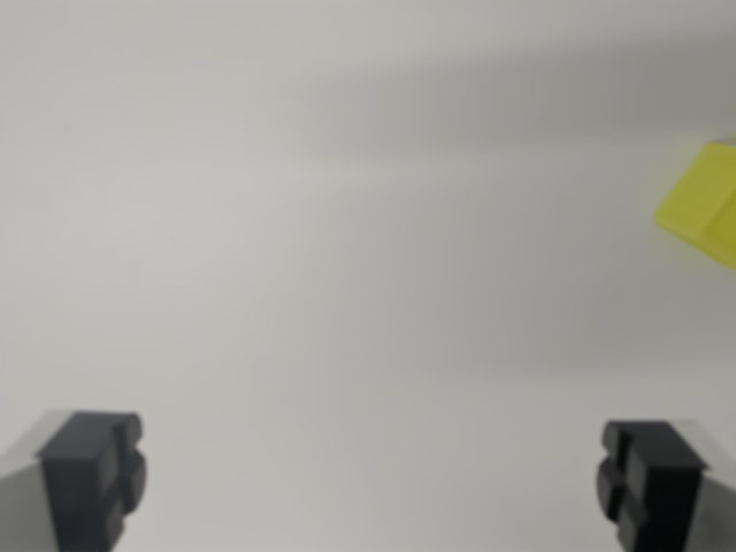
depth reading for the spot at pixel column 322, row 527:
42 cm
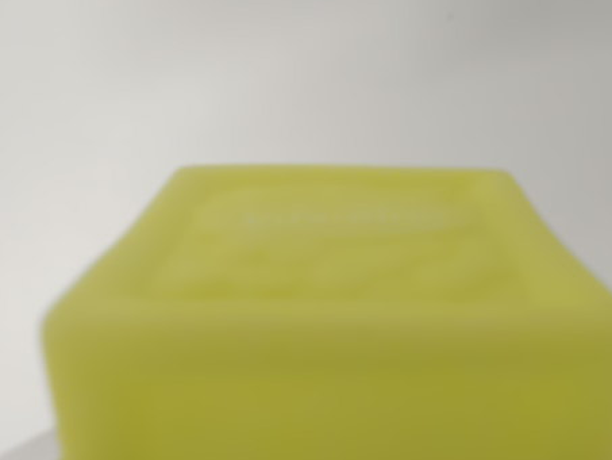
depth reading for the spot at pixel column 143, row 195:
23 cm
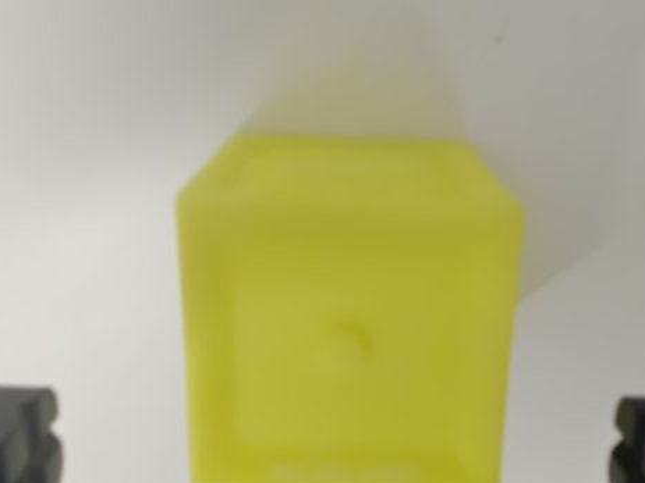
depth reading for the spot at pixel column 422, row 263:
11 cm
